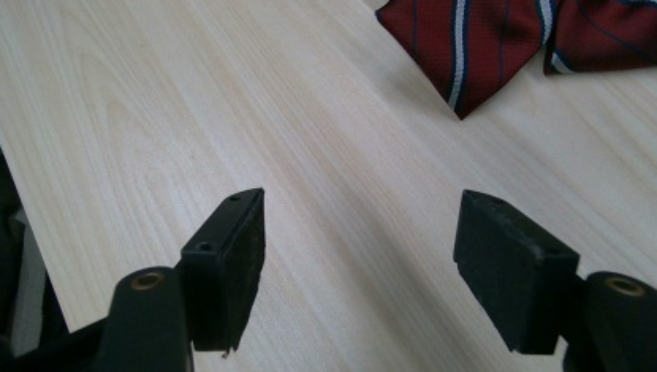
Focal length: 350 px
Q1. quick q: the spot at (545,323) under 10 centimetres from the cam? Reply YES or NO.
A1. YES

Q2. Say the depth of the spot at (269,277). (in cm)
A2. Its depth is about 15.6 centimetres.

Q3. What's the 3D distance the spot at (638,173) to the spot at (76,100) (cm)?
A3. About 28.6 centimetres.

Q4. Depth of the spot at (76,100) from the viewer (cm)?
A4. The depth is 20.0 centimetres.

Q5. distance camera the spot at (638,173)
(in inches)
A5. It's roughly 5.6 inches from the lens.

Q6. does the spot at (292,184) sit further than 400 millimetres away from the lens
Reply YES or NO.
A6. NO

